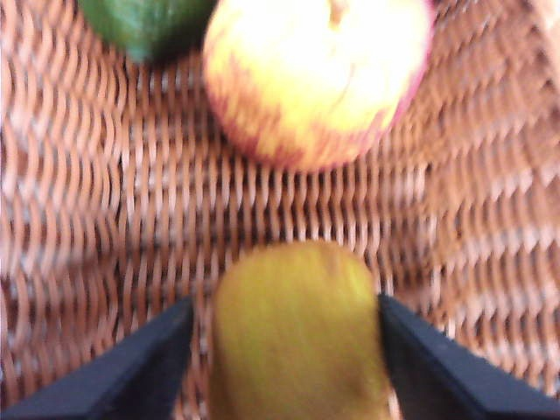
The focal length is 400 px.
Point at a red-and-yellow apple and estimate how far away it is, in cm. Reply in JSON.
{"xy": [316, 79], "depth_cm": 10.5}
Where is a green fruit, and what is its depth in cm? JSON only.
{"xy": [143, 26], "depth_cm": 13.5}
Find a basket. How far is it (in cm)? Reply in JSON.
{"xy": [106, 227], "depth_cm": 14.5}
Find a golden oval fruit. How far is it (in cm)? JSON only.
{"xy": [297, 337], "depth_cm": 10.5}
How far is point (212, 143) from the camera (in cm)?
16.4
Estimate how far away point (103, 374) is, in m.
0.080
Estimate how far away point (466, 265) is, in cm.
15.5
